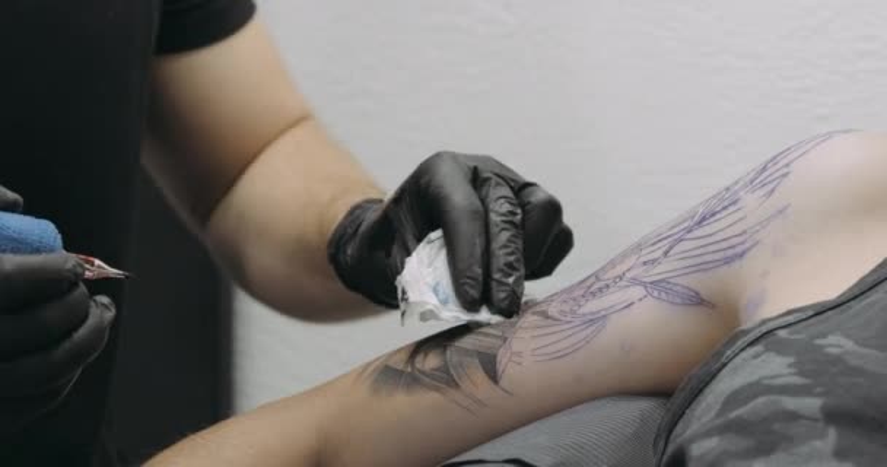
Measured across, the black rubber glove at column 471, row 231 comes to eleven centimetres.
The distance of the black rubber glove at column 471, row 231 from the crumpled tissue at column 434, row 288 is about five centimetres.
